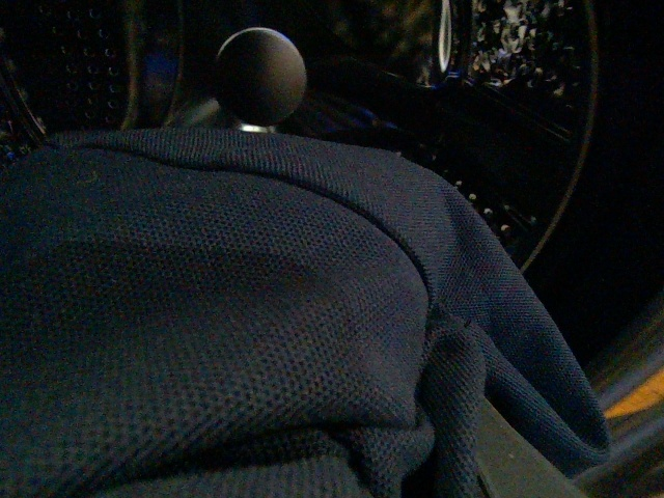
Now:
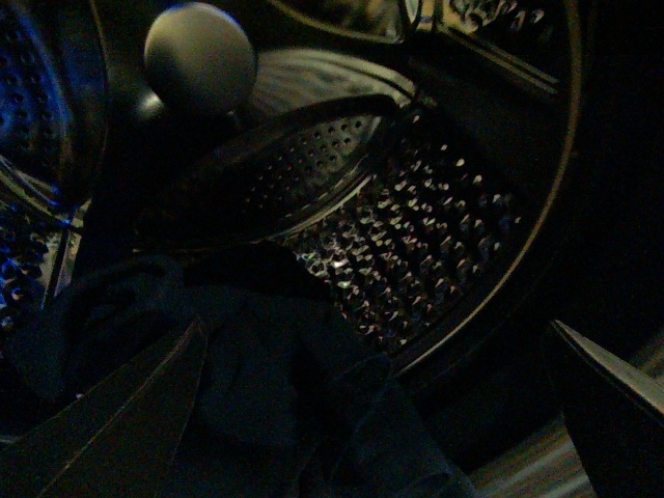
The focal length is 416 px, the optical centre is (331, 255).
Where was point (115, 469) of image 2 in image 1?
on the gripper
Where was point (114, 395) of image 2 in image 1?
on the gripper
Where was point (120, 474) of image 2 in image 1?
on the gripper
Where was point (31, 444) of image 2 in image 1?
on the gripper
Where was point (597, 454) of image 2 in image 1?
on the gripper
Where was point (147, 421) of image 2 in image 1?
on the gripper
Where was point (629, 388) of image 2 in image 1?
on the gripper
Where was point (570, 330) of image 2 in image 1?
on the gripper
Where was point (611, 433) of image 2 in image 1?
on the gripper
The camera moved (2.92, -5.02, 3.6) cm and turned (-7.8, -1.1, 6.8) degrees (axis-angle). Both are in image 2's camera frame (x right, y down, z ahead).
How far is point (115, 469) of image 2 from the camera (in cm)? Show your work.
Same point in image 1: it moves with the camera, so can't triangulate
Estimated depth ≈ 6.8 cm
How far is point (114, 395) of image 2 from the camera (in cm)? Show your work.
Same point in image 1: it moves with the camera, so can't triangulate
Estimated depth ≈ 7.2 cm
